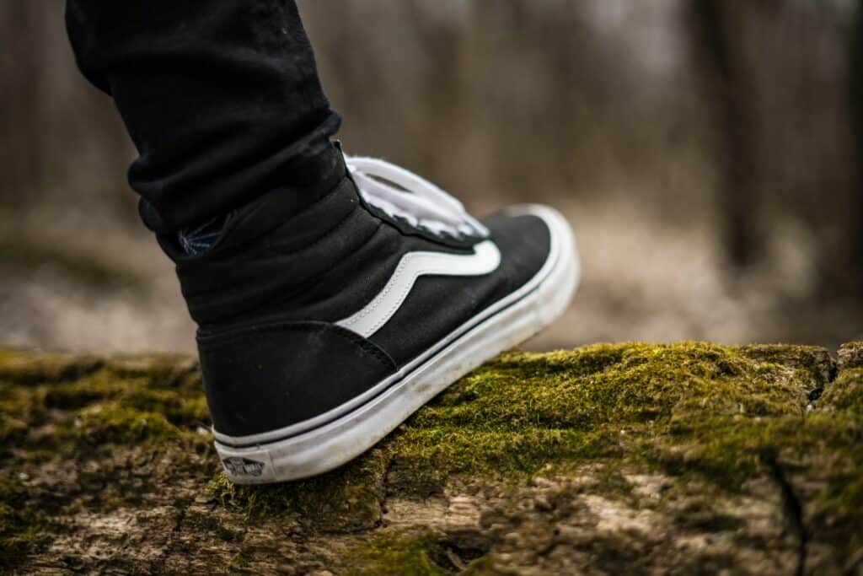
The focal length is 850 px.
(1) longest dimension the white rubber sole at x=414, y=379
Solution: 264 mm.
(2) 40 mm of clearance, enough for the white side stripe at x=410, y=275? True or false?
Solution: True
